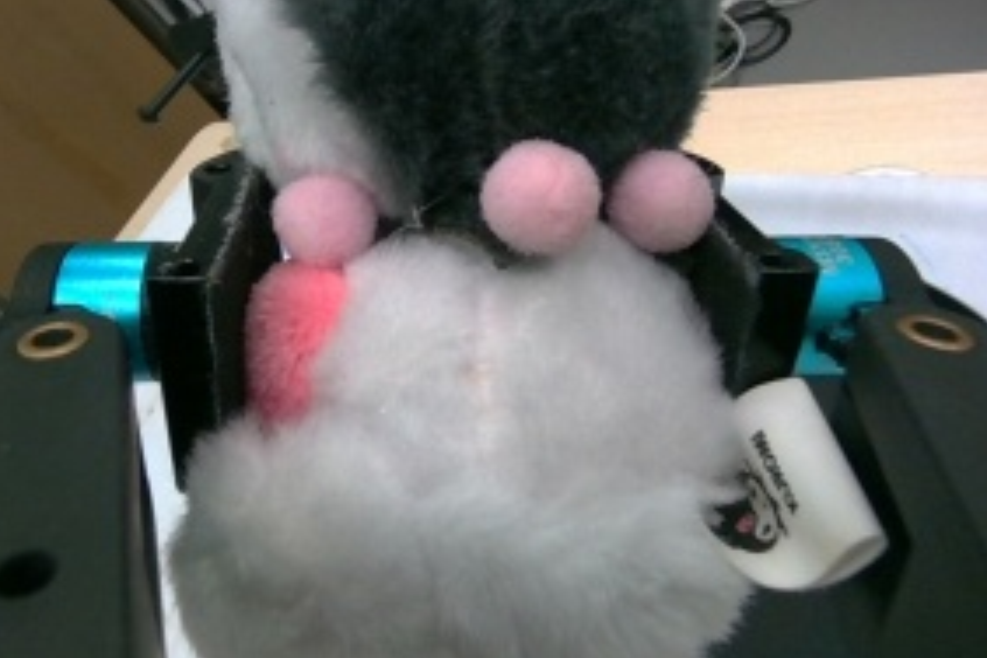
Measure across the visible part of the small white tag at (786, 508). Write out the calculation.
True size ≈ 1.7 cm
Endpoints: (739, 419), (826, 583)
Apparent size = √((826 - 739)² + (583 - 419)²) = 186 px
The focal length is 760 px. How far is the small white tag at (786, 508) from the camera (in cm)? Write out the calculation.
Depth = focal length × true size / apparent size = 760 × 1.7 / 186 = 6.9 cm
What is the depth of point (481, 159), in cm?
8.8
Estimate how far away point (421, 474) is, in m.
0.075
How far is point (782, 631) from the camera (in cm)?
22.6
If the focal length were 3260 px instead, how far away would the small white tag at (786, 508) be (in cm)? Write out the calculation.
Depth = focal length × true size / apparent size = 3260 × 1.7 / 186 = 29.8 cm
